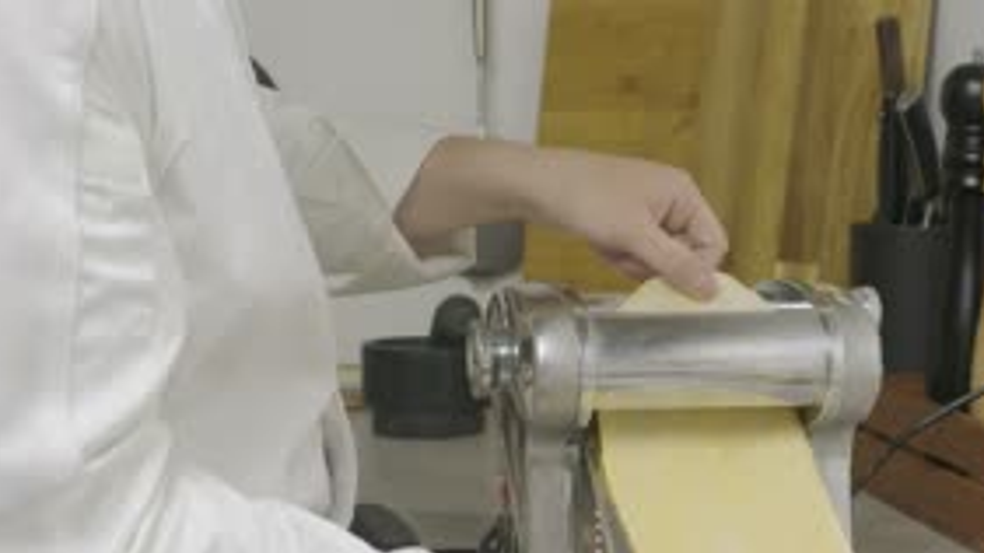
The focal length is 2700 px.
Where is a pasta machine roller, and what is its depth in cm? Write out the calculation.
Position in the image: (646, 372)
Opposite edges: (499, 474), (877, 313)
Span in pixels = sqrt((877 - 499)**2 + (474 - 313)**2) = 411 px
Actual span ~ 21.8 cm
Distance from the camera = focal length * actual span / span in pixels = 2700 * 21.8 / 411 = 143.2 cm
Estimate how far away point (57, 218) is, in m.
1.109
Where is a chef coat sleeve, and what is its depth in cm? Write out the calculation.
Position in the image: (358, 194)
Opposite edges: (264, 89), (418, 281)
Span in pixels = sqrt((418 - 264)**2 + (281 - 89)**2) = 246 px
Actual span ~ 14.7 cm
Distance from the camera = focal length * actual span / span in pixels = 2700 * 14.7 / 246 = 161.3 cm
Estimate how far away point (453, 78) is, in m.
2.174
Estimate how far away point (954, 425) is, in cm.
168.6
